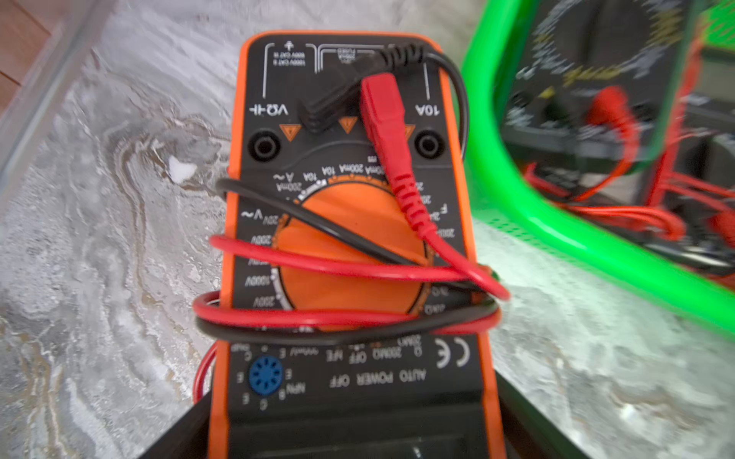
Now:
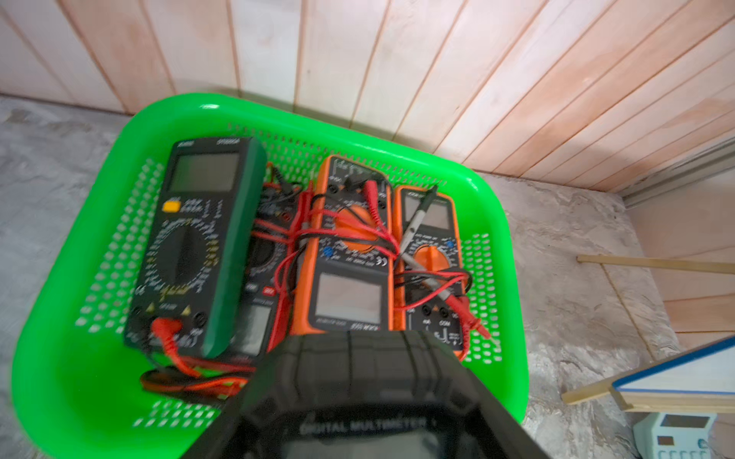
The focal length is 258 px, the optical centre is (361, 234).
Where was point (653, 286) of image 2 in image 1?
out of view
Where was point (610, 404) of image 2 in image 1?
out of view
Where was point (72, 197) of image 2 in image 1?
[372, 4]
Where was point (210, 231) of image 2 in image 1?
[654, 3]
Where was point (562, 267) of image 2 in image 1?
out of view
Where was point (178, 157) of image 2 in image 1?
out of view
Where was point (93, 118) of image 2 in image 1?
out of view
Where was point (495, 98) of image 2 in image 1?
out of view
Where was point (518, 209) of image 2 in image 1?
out of view
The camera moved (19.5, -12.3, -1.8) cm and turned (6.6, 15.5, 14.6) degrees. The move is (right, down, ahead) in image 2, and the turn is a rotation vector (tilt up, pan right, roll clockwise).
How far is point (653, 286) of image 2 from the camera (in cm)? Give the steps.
In image 1: out of view, so can't triangulate
Depth by eye ≈ 48.6 cm
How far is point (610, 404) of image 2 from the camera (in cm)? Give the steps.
In image 1: out of view, so can't triangulate
Depth by eye ≈ 37.1 cm
